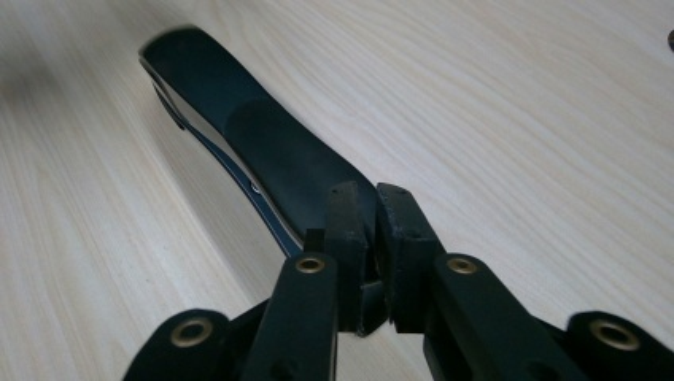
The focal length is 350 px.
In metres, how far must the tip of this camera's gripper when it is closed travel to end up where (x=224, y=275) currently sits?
0.131

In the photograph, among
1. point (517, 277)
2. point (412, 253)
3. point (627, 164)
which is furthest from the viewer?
point (627, 164)

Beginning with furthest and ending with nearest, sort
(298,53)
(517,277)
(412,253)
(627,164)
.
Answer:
(298,53), (627,164), (517,277), (412,253)

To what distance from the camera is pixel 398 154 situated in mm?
238

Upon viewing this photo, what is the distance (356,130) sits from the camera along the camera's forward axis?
247 millimetres

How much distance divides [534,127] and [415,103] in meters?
0.084

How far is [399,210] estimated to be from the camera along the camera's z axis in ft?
0.291

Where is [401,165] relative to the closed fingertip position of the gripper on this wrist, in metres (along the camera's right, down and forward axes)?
(0.035, -0.023, 0.122)

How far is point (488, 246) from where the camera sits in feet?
0.681

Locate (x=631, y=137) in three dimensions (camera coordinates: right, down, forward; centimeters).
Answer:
(20.2, -3.6, 23.4)

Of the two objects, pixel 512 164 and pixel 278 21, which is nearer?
pixel 512 164

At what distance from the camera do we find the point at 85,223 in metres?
0.229

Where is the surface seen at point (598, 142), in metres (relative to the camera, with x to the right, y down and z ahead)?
(0.179, -0.033, 0.234)

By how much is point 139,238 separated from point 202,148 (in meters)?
0.074

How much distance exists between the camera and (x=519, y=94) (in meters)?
0.254

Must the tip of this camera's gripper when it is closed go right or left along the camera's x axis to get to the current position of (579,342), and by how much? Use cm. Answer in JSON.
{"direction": "right", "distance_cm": 3.1}

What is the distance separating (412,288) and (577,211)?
0.191 m

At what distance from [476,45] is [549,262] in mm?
176

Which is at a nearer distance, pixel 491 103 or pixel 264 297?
pixel 264 297

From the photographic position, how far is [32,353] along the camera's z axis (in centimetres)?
19.7

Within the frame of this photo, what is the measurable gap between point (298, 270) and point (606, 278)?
0.687 ft

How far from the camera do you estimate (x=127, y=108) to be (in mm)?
268

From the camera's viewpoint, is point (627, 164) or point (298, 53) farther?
point (298, 53)

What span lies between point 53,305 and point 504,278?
0.269m

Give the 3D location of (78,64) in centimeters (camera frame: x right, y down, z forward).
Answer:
(-22.0, -10.7, 29.2)

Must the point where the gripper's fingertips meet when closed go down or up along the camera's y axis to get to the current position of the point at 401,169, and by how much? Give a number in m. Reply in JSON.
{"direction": "up", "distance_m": 0.021}

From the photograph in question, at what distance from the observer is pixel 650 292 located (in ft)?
0.631
